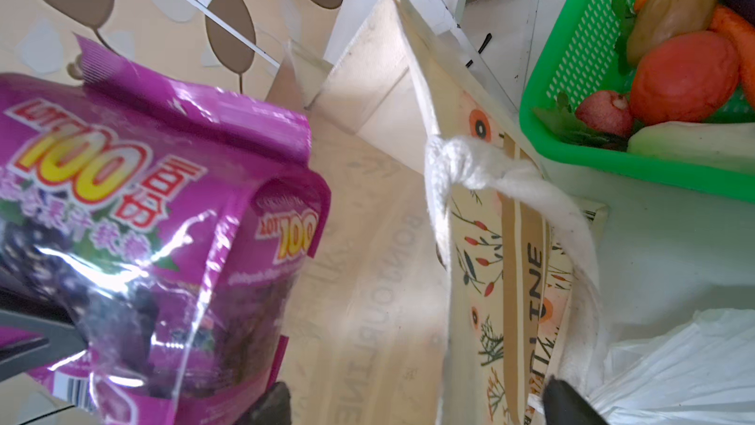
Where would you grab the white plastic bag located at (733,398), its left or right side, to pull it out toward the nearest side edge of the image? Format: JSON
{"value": "right"}
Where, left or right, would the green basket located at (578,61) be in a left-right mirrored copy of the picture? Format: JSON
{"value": "left"}
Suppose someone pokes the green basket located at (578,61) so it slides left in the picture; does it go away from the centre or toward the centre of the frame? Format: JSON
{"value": "toward the centre"}
